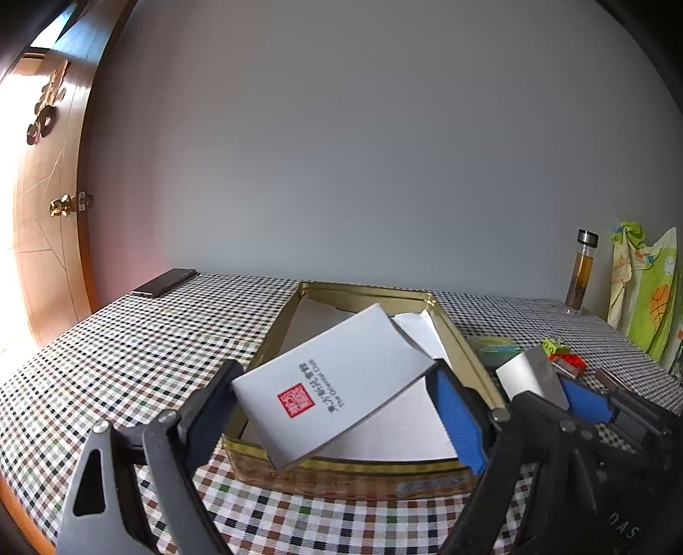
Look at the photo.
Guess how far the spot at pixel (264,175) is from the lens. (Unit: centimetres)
Depth: 50.2 centimetres.
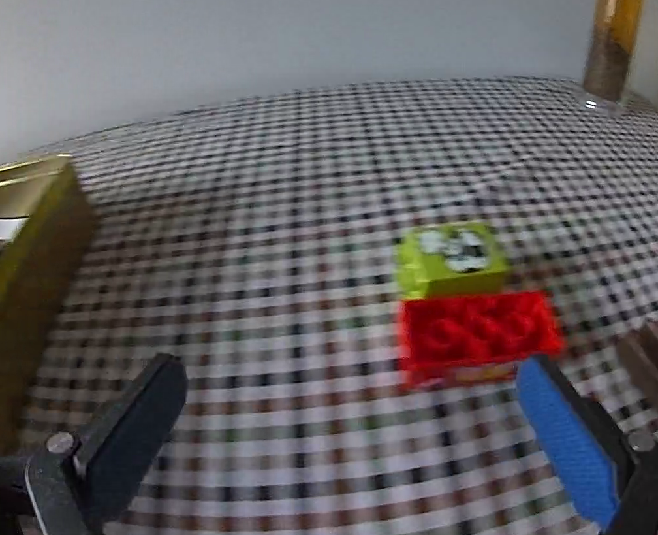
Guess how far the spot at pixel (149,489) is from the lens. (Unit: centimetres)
Depth: 12.6 centimetres.
